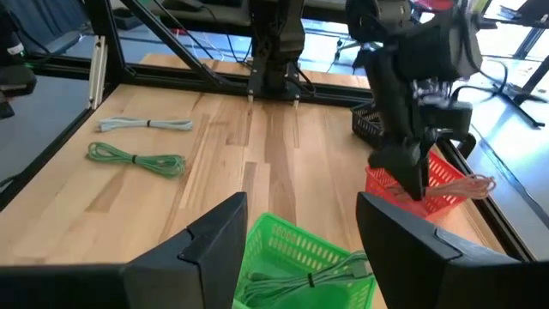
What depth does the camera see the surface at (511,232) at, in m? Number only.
0.428
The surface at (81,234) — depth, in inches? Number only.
14.0
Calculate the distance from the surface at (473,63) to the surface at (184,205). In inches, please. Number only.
16.0
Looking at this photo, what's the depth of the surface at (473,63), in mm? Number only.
293
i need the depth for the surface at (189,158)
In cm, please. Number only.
48.4
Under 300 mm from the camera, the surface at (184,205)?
No
